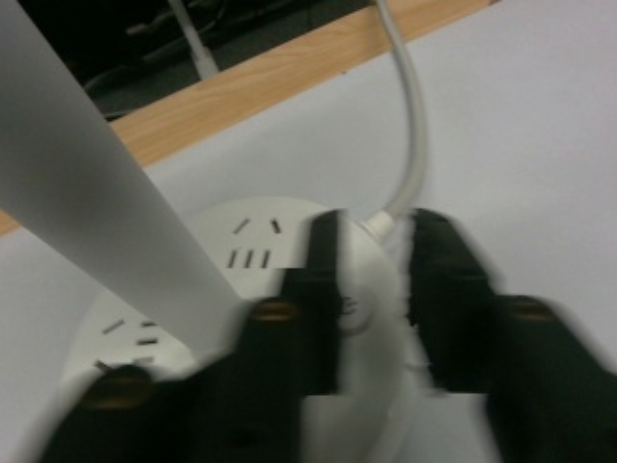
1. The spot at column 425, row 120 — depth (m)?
0.208 metres
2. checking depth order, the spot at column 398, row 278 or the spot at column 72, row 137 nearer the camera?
the spot at column 72, row 137
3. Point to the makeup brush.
not found
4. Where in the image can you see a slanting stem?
column 54, row 145
